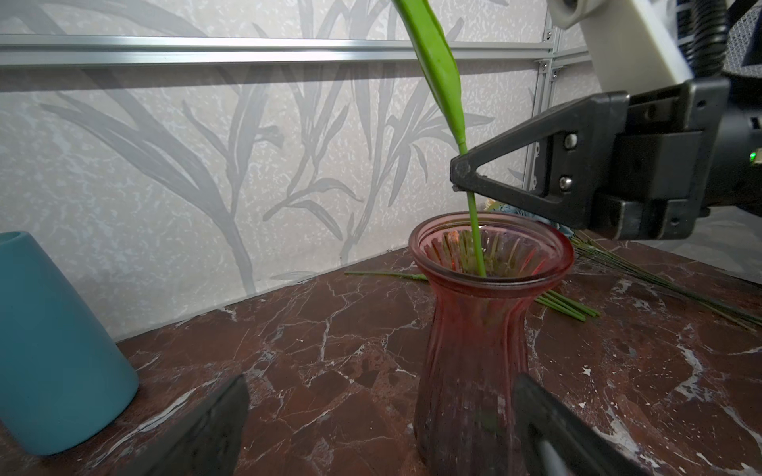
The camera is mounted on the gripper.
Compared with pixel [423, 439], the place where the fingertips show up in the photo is higher.
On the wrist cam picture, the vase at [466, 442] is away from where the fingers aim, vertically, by 13.4 centimetres down.
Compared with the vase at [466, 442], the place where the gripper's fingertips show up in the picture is higher.
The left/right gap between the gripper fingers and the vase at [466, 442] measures 6.6 centimetres to the right.
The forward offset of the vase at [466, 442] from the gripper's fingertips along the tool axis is 5.2 centimetres.
